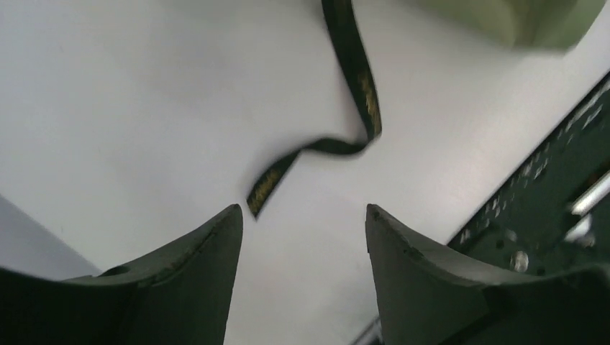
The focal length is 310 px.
Q: fingers to the narrow black ribbon how far
A: About 6.1 inches from the narrow black ribbon.
